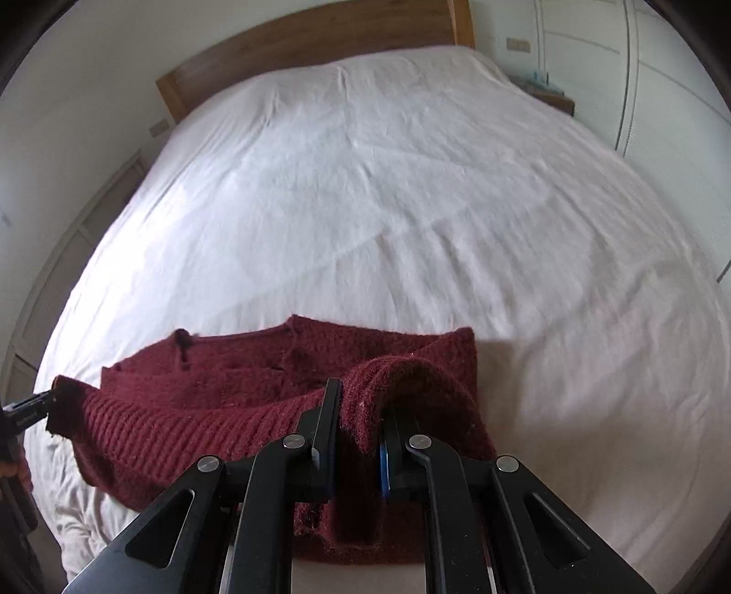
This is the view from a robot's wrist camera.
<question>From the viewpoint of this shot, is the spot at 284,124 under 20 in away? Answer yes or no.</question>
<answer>no</answer>
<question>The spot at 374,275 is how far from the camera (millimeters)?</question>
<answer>305 mm.</answer>
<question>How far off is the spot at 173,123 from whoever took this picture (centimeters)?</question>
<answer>Close to 126.1 cm.</answer>
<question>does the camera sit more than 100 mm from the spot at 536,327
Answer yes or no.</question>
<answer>yes</answer>
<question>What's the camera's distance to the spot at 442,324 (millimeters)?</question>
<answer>Somewhere near 257 mm.</answer>
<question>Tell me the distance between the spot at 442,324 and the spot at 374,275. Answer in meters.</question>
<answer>0.093 m</answer>
